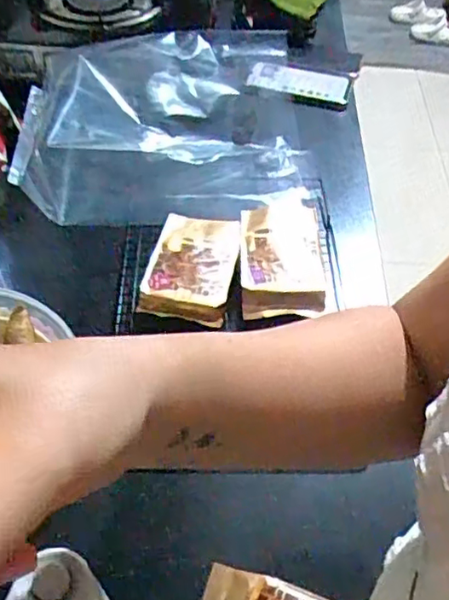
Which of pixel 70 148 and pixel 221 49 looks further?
pixel 221 49

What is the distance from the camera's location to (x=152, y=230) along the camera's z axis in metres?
0.760

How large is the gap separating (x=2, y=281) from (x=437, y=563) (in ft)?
2.044

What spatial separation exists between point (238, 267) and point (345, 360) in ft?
1.160

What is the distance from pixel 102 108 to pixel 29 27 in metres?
0.247

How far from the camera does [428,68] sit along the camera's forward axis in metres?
2.433

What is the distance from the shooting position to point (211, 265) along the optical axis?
0.660 m

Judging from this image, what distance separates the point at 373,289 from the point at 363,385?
0.588 metres

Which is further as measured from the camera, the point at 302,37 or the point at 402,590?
the point at 302,37

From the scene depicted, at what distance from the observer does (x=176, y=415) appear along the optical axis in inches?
9.01

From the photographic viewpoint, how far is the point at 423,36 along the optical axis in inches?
99.23

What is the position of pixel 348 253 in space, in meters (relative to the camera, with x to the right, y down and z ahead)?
(0.172, -0.064, 0.850)

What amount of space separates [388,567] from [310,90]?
74.0 cm

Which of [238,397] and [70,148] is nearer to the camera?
[238,397]

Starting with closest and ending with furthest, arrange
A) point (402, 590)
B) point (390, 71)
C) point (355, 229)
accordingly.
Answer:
point (402, 590), point (355, 229), point (390, 71)

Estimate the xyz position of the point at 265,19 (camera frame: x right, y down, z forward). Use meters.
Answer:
(0.072, -0.491, 1.097)

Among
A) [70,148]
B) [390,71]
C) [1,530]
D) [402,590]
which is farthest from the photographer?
[390,71]

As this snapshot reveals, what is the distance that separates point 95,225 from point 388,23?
218.3cm

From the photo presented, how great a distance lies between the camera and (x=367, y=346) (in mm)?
329

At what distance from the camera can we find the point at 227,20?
1.089 meters

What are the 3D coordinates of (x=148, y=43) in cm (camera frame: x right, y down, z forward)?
(-10.2, -34.7, 84.8)

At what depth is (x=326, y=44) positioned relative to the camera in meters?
1.030

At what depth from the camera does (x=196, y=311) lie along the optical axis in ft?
2.081
